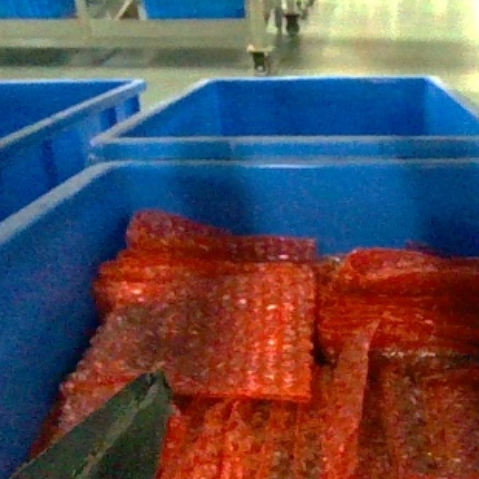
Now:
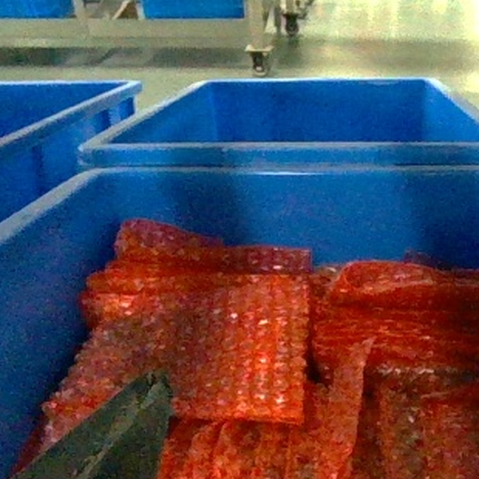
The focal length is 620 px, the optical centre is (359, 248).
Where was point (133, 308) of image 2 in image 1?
[145, 295]
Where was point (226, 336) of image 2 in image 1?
[235, 320]
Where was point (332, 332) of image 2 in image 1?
[338, 317]
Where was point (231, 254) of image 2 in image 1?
[238, 243]
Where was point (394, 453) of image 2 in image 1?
[397, 431]
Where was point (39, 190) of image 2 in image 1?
[51, 183]
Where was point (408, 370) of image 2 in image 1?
[411, 353]
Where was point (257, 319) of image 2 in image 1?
[265, 304]
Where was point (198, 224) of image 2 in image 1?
[206, 216]
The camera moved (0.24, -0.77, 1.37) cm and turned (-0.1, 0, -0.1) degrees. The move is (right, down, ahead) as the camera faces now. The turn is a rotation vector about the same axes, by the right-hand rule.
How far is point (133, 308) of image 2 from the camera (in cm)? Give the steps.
Match in image 1: (145, 295)
Lens distortion: small
Without the rotation = (145, 295) rotated by (0.1, 0, 0.1) degrees = (145, 294)
Shift in y = 294 − 308 = -14 px
Pixels from centre = 294 − 248 = 46 px
Depth = (focal length × move down − pixels from centre × move ahead) / shift = (620 × (-0.77) − 46 × 1.37) / (-14) = (-477.4 − 63.02) / (-14) = -540.42 / (-14) = 38.6 cm
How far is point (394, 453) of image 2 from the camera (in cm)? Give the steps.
Match in image 1: (397, 431)
Lens distortion: small
Without the rotation = (397, 431) rotated by (0.1, 0, 0.1) degrees = (397, 430)
Shift in y = 430 − 453 = -23 px
Pixels from centre = 430 − 248 = 182 px
Depth = (focal length × move down − pixels from centre × move ahead) / shift = (620 × (-0.77) − 182 × 1.37) / (-23) = (-477.4 − 249.34) / (-23) = -726.74 / (-23) = 31.6 cm
